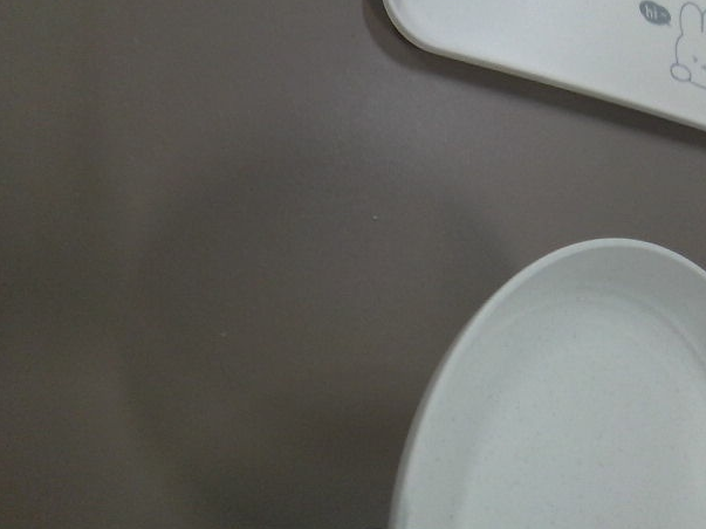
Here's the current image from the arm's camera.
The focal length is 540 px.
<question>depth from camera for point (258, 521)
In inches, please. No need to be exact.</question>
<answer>Roughly 10 inches.</answer>
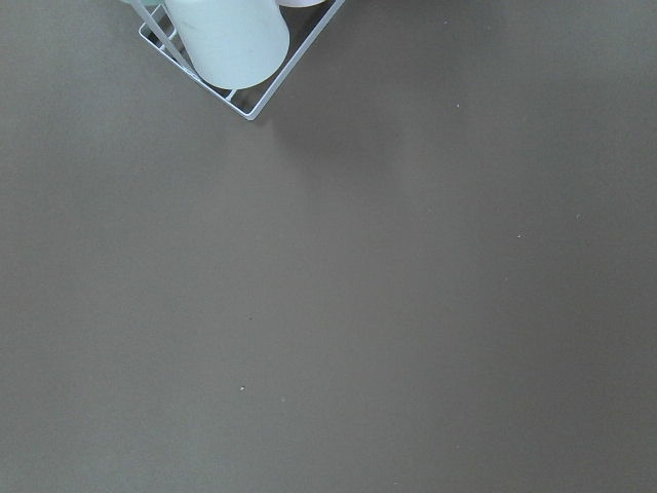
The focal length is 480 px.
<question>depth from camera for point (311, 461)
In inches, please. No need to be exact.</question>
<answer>Roughly 17 inches.</answer>
